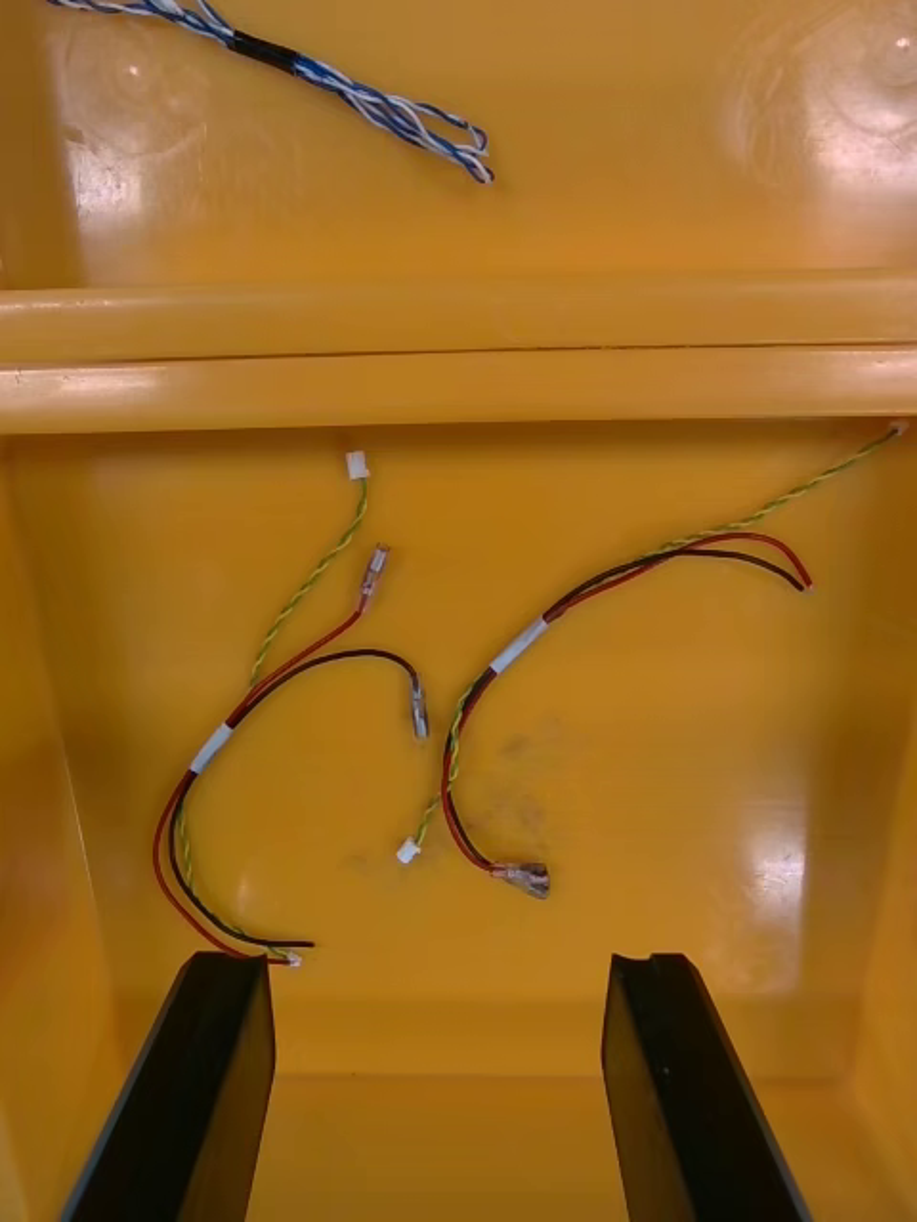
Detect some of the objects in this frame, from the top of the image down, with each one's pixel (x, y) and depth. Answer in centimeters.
blue white twisted cable: [402, 117]; 20.2 cm
yellow plastic bin: [681, 293]; 15.8 cm

